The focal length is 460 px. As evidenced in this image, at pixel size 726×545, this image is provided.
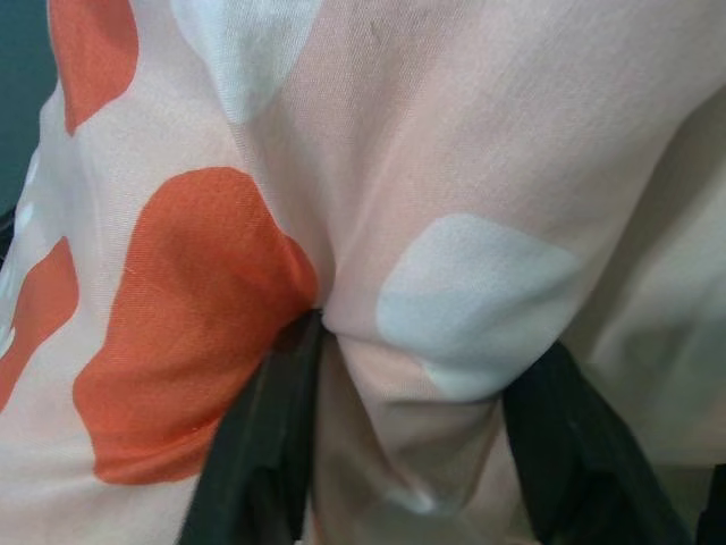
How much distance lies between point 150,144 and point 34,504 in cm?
8.3

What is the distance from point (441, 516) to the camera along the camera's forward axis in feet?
0.305

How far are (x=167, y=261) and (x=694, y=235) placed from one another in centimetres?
9.3

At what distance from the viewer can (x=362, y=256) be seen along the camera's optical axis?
7.7 centimetres

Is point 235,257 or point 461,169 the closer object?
point 461,169

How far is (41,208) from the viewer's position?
129 millimetres

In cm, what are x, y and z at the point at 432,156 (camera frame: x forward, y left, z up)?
(6.2, -0.9, 1.5)

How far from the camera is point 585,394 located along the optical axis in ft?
0.239

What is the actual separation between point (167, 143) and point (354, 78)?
0.041 metres

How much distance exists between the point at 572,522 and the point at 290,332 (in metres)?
0.056

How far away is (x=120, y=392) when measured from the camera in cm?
9.2

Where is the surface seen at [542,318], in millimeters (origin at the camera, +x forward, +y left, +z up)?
(70, -27, -8)

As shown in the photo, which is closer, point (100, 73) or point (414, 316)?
point (414, 316)

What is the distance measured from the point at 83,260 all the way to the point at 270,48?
2.47 inches

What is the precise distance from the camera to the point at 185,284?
0.087m

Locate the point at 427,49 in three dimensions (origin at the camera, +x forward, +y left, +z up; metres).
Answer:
(0.061, -0.008, 0.029)

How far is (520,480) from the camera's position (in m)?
0.084

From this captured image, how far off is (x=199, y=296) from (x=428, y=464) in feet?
0.179

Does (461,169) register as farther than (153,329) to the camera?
No

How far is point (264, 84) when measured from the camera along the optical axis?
2.83 inches

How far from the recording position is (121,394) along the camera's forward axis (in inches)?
3.63
